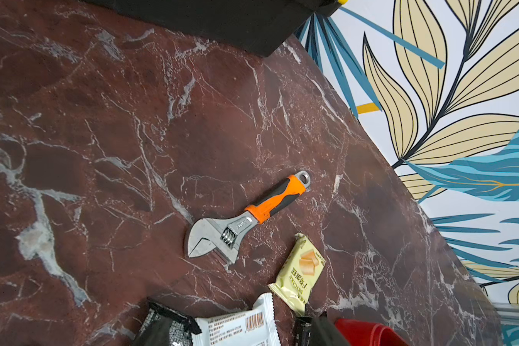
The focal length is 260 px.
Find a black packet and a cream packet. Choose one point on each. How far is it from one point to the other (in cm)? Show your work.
Black packet: at (302, 324), depth ≈ 28.7 cm
Cream packet: at (300, 272), depth ≈ 30.2 cm
Gap in the image plane ≈ 4.8 cm
Depth gap = 30.2 - 28.7 = 1.5 cm
Distance = √(gap in the image plane² + depth gap²) = √(4.8² + 1.5²) = 5.0 cm
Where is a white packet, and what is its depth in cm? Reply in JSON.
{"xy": [238, 340], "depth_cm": 23.9}
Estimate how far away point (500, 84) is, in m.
0.39
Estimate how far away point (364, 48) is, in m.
0.44
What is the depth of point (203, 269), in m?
0.25
